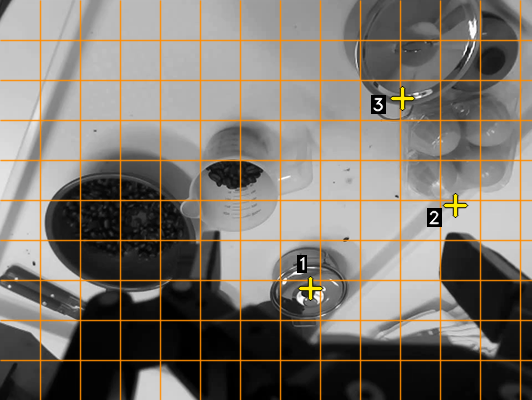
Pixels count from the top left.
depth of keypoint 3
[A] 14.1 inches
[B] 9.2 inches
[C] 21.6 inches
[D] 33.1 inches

[A]

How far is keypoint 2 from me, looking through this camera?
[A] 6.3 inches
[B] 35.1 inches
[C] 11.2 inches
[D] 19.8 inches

[D]

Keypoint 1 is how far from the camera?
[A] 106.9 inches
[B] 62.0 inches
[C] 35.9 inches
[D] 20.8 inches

[D]

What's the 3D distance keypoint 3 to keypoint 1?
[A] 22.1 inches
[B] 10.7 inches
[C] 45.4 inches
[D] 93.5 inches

[B]

